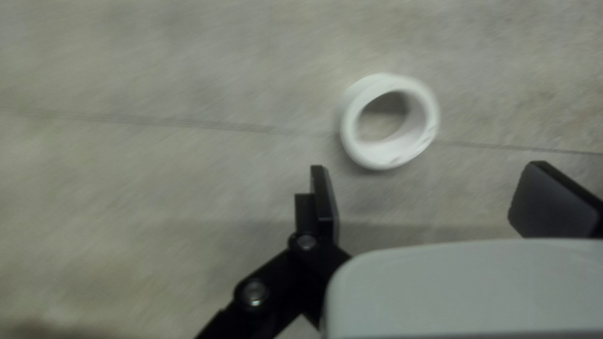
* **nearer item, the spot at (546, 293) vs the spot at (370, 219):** The spot at (546, 293).
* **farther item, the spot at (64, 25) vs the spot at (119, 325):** The spot at (119, 325).
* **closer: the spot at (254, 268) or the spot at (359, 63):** The spot at (359, 63).
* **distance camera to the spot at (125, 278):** 29.8 cm.
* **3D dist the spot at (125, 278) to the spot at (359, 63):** 26.6 cm.
